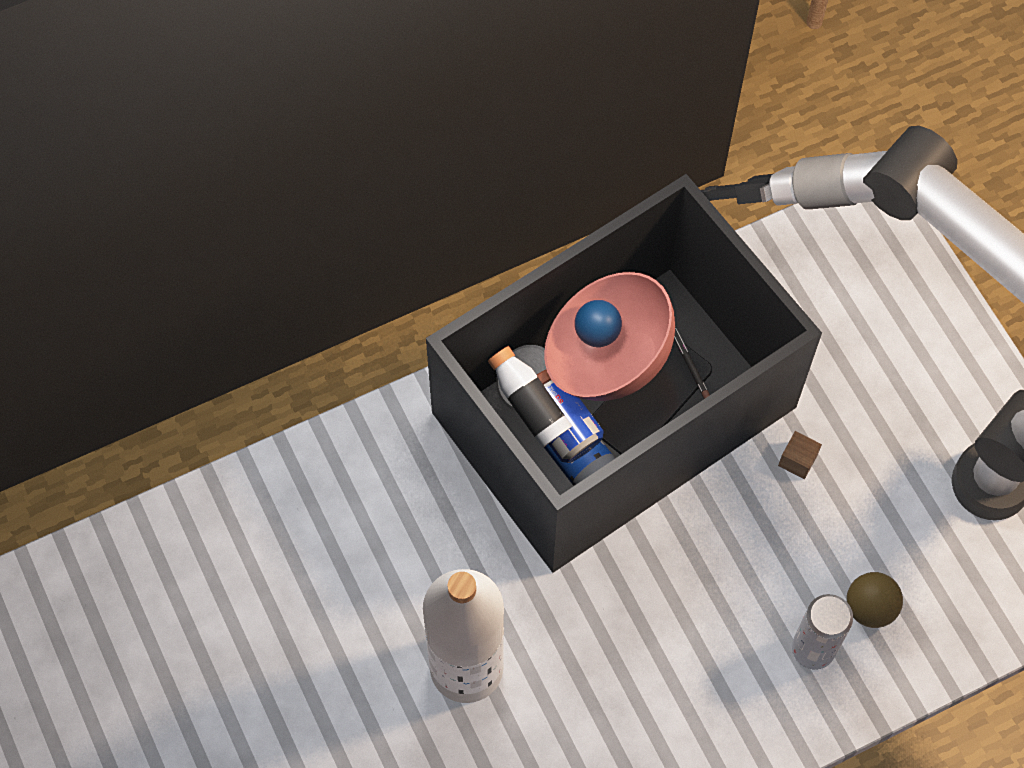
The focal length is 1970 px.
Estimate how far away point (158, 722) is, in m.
2.319
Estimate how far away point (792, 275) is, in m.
2.564
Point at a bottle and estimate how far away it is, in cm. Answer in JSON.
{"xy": [464, 635], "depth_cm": 210.7}
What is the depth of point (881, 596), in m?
2.317
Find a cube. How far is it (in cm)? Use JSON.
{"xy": [799, 455], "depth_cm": 242.1}
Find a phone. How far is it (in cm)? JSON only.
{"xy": [650, 402], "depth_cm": 241.2}
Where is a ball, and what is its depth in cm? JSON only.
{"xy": [875, 599], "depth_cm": 231.7}
